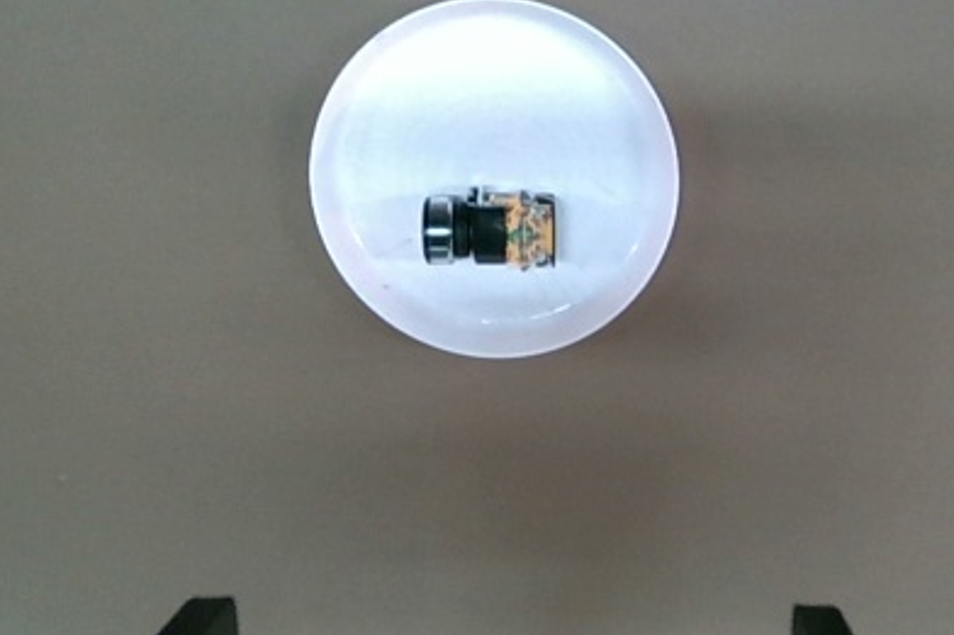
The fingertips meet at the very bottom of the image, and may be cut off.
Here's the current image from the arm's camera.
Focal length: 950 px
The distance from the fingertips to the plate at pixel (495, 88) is 349 mm.
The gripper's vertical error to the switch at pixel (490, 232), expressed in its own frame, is 51 mm up.
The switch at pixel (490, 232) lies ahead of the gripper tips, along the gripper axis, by 314 mm.
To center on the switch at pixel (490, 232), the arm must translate left.
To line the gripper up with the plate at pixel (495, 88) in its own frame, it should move 31 mm left and 122 mm up.
